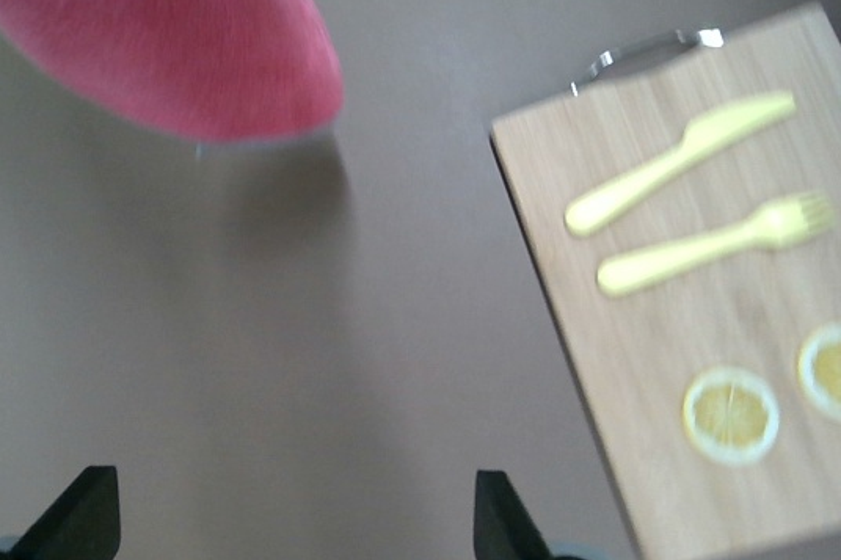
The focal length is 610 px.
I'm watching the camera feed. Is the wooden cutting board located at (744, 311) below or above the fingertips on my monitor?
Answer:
above
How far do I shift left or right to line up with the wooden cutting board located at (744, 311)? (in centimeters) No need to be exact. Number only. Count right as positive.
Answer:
+28
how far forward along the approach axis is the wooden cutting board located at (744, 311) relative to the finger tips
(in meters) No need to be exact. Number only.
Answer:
0.24
